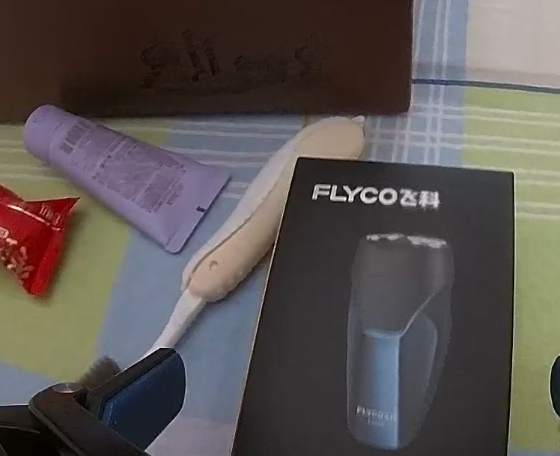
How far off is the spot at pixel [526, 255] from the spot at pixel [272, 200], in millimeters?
109
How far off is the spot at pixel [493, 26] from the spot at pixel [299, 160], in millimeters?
157
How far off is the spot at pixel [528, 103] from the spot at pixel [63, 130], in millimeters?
231
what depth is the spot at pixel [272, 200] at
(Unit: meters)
0.235
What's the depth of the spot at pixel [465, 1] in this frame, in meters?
0.292
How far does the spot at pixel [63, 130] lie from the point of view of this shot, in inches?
10.4
